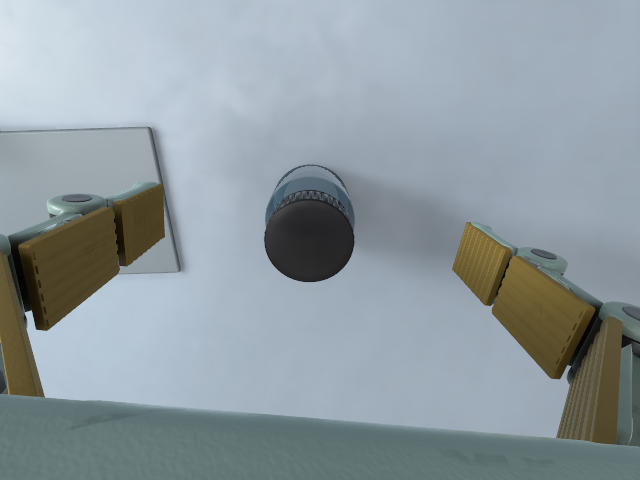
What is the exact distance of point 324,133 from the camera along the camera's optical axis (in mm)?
251

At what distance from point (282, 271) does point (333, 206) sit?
0.048 metres

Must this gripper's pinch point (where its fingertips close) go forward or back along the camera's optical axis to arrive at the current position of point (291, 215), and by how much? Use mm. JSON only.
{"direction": "back", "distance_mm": 19}

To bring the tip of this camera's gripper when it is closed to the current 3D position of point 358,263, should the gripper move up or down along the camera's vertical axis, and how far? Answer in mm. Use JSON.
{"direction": "down", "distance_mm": 27}

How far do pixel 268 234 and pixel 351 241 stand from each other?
46 millimetres

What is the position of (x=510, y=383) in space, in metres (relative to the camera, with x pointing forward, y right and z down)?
(0.346, 0.197, 0.149)

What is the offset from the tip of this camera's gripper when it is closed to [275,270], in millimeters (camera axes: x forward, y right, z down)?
(94, -36, 34)

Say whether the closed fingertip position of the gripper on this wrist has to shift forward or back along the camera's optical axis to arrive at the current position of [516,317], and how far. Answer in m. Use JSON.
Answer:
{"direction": "back", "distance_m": 0.053}

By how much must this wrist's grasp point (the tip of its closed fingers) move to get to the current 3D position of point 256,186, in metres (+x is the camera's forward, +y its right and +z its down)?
(0.066, -0.048, -0.036)

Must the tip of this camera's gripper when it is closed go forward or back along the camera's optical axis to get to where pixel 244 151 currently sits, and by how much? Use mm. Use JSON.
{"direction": "forward", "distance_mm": 55}

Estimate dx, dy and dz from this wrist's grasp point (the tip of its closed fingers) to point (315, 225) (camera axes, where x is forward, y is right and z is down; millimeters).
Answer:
(-17, 0, -1)

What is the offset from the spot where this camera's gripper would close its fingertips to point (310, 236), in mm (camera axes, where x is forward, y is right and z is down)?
(-14, -3, 5)

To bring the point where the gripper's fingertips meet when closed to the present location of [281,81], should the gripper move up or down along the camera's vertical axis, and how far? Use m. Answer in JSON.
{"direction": "up", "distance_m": 0.106}

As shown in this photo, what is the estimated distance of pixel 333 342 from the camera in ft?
1.061

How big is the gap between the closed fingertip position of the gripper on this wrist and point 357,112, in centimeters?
10.3

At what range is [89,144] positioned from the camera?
0.811ft

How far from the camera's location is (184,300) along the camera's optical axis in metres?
0.304

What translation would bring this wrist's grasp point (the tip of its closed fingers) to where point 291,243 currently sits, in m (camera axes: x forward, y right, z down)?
(-0.013, -0.013, 0.009)

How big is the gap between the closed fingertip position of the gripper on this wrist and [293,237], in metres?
0.019

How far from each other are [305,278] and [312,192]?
50 millimetres
